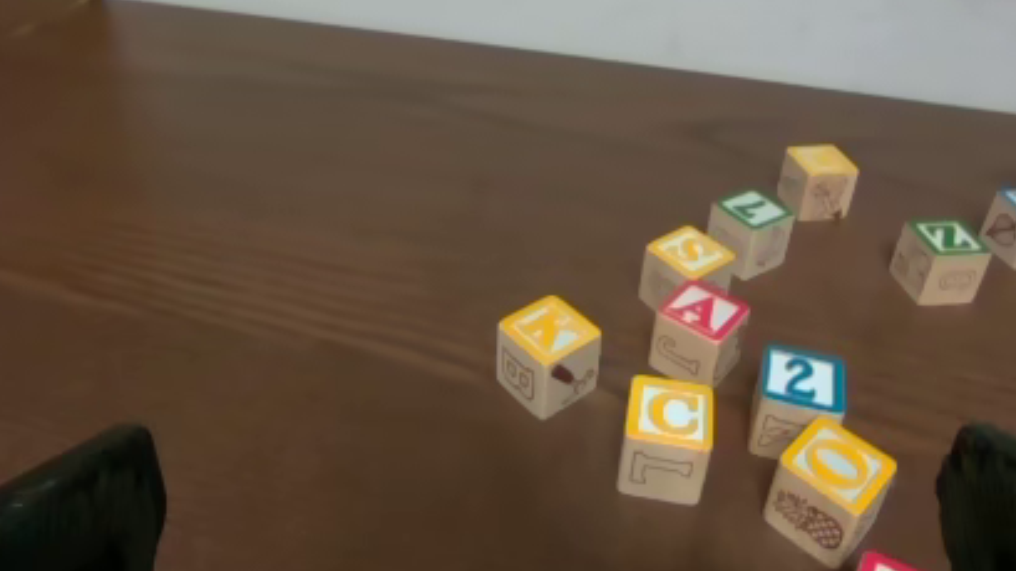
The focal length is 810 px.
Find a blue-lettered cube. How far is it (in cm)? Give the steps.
Pixel: (801, 388)
Endpoints: (754, 397), (844, 415)
Span in pixels = √((844 − 754)² + (415 − 397)²) = 92 px
Actual span ≈ 3.2 cm
Distance = focal length × actual span ÷ span in pixels = 810 × 3.2 ÷ 92 = 28.2 cm
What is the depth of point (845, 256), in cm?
41.6
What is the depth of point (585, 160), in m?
0.490
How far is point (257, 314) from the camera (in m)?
0.357
